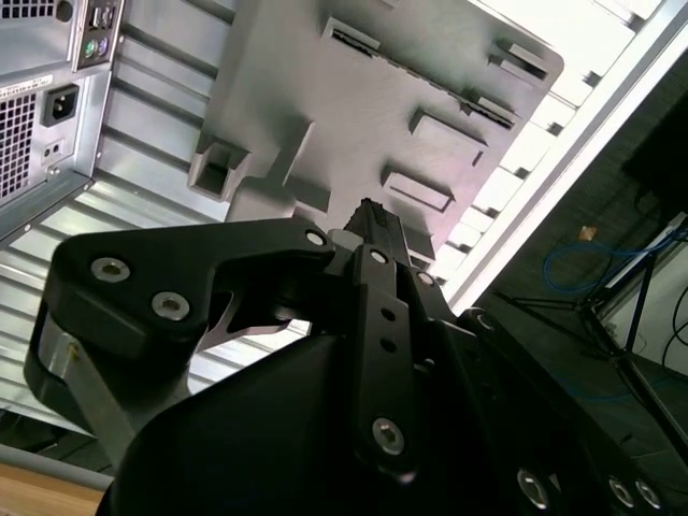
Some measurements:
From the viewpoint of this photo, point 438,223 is 0.357 m away.
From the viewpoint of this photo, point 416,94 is 0.303 m away.
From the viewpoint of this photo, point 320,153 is 0.328 m away.
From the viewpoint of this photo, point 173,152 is 0.341 m away.
